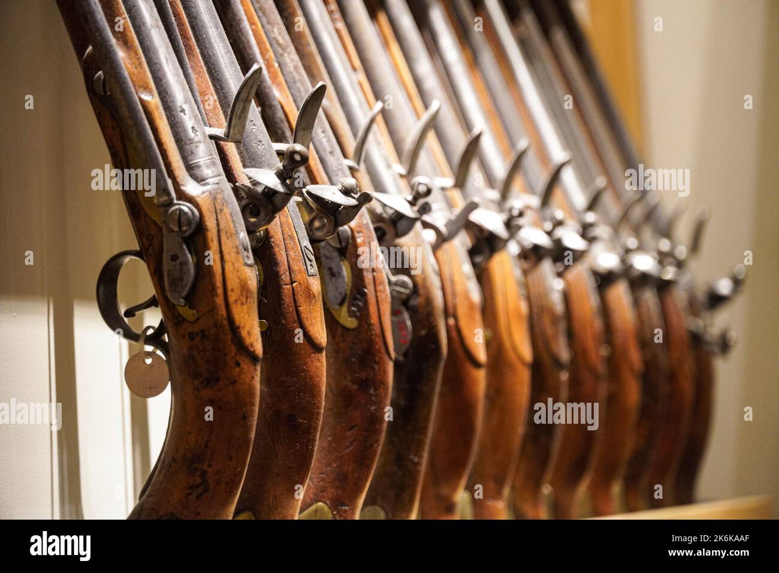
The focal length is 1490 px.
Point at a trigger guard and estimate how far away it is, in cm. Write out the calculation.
Location: (114, 302)
Edge pixels: (105, 262), (166, 359)
Span in pixels = sqrt((166 - 105)^2 + (359 - 262)^2) = 115 px
True span ≈ 8.1 cm
Depth = focal length * true span / span in pixels = 1490 * 8.1 / 115 = 104.9 cm
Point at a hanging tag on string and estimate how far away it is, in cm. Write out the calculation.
Location: (147, 371)
Edge pixels: (144, 328), (148, 397)
Span in pixels = sqrt((148 - 144)^2 + (397 - 328)^2) = 69 px
True span ≈ 4.9 cm
Depth = focal length * true span / span in pixels = 1490 * 4.9 / 69 = 105.8 cm
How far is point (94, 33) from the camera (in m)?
1.022
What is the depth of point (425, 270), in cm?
125.3
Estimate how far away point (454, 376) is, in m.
1.325
